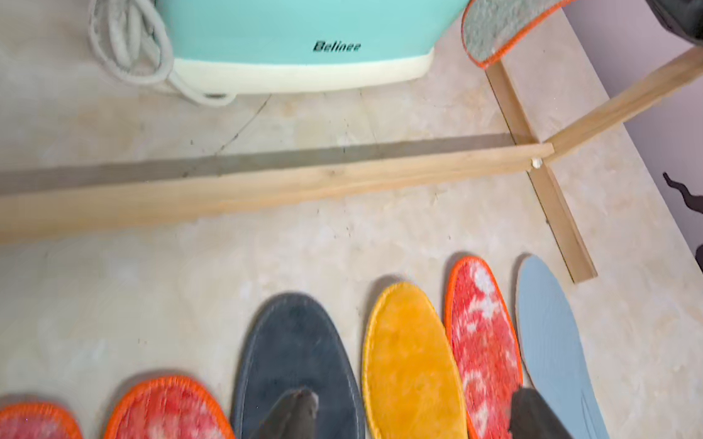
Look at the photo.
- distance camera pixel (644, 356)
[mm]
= 454
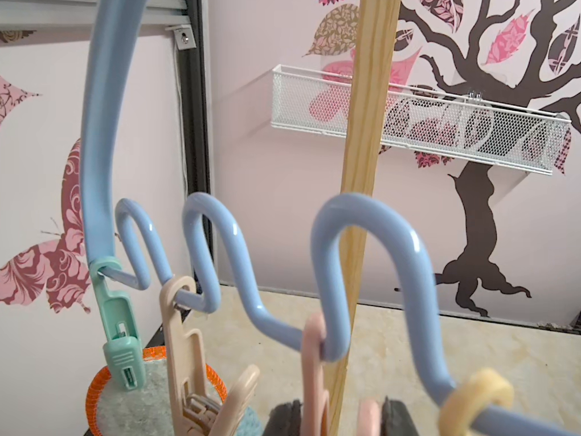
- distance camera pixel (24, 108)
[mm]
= 375
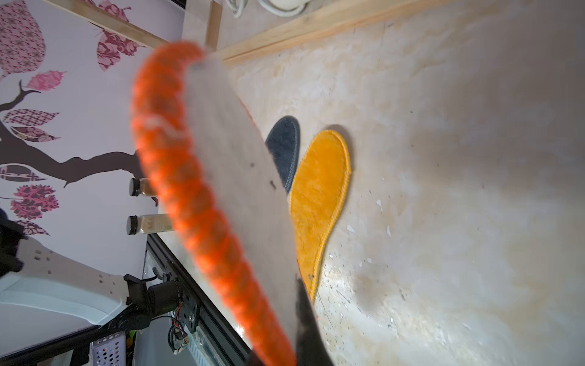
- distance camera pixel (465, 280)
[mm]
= 169
